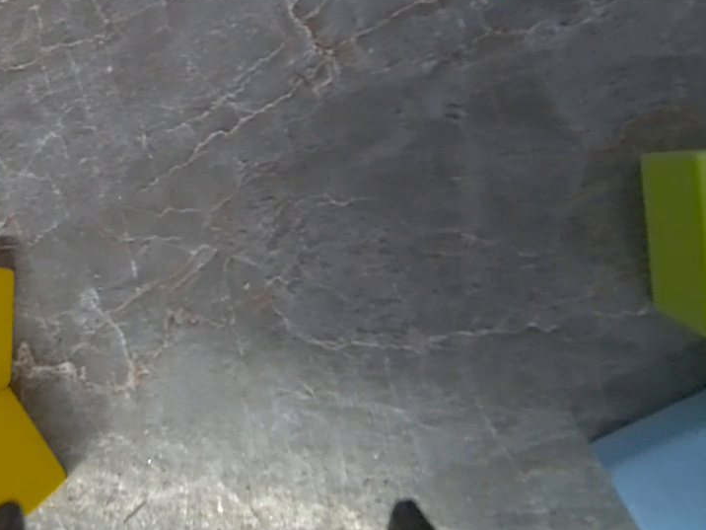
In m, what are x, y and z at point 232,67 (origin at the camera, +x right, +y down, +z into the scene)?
(-0.030, -0.046, 0.158)

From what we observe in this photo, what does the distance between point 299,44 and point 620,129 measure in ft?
0.232

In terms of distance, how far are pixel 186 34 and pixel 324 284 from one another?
67mm

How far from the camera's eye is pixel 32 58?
0.528 feet

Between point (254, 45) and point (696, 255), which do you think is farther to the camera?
point (254, 45)

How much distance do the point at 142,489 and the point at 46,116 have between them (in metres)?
0.095

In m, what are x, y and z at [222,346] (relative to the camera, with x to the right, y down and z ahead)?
(-0.033, 0.019, 0.166)

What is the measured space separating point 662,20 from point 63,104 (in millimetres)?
139

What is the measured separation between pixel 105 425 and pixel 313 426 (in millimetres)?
54

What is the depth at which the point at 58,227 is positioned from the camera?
0.166m

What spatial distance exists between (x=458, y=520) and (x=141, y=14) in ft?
0.443

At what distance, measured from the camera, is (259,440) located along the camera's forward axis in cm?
16.8

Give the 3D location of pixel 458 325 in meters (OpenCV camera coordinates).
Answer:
(0.021, 0.012, 0.162)

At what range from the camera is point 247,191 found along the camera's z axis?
0.161 meters

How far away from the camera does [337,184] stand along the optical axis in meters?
0.160

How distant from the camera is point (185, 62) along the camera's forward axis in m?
0.159

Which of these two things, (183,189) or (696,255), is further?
(183,189)

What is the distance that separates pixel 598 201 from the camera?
157 millimetres

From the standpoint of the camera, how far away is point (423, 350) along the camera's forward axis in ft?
0.535

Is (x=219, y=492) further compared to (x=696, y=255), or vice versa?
(x=219, y=492)

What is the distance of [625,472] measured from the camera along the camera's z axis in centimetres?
14.9
